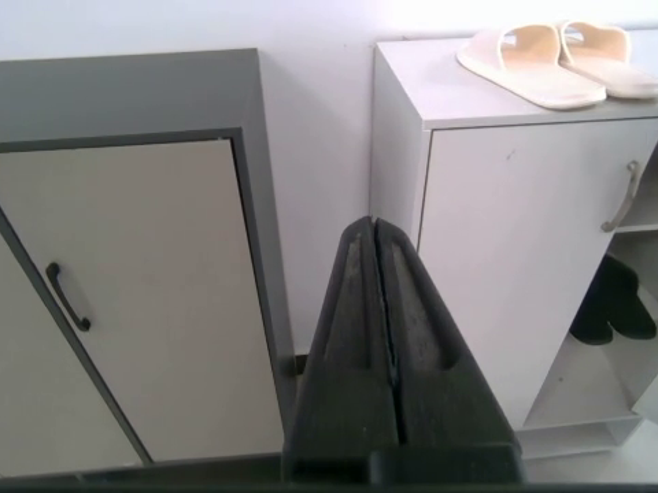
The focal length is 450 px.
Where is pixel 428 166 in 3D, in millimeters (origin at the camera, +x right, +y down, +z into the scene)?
(105, -84, 470)

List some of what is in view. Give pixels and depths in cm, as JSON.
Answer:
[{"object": "black slippers", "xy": [620, 301], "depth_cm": 75.5}]

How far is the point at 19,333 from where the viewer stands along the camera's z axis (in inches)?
22.86

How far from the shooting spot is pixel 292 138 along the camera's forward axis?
0.755 metres

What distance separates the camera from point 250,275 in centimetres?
54.7

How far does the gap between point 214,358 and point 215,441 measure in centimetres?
23.3

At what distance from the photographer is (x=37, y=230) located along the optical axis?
0.489 m

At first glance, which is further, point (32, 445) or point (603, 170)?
point (32, 445)

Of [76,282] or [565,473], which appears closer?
[76,282]

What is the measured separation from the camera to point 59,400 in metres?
0.671

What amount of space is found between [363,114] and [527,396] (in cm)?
55.6

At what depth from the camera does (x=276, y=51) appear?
0.675 m

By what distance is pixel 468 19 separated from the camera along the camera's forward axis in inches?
26.07

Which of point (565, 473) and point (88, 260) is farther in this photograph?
point (565, 473)

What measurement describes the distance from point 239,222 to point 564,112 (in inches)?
14.27

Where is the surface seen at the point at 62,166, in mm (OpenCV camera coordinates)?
(-263, -79, 446)

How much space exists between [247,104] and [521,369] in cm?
57.1

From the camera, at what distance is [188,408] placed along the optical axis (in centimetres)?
70.6
